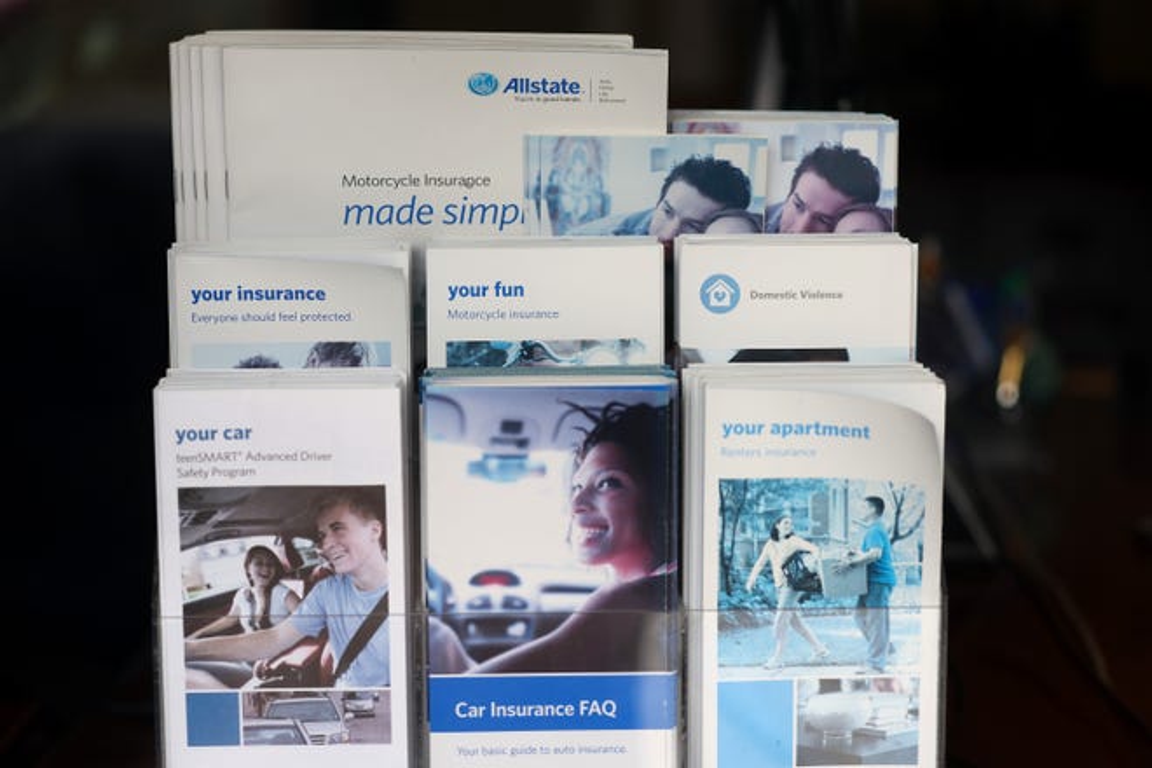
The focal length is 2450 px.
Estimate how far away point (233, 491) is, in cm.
93.2
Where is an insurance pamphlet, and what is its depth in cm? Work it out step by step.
Position in the image: (545, 302)
Opposite edges: (428, 302), (662, 301)
Span in pixels = √((662 - 428)² + (302 - 301)²) = 234 px
Physical span ≈ 9.4 cm
Depth = focal length × physical span / span in pixels = 2450 × 9.4 / 234 = 98.4 cm
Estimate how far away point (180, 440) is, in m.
0.93
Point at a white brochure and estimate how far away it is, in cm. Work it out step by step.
Position in the image: (288, 308)
Opposite edges: (168, 306), (407, 308)
Span in pixels = √((407 - 168)² + (308 - 306)²) = 239 px
Physical span ≈ 9.5 cm
Depth = focal length × physical span / span in pixels = 2450 × 9.5 / 239 = 97.4 cm
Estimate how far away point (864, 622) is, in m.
0.95
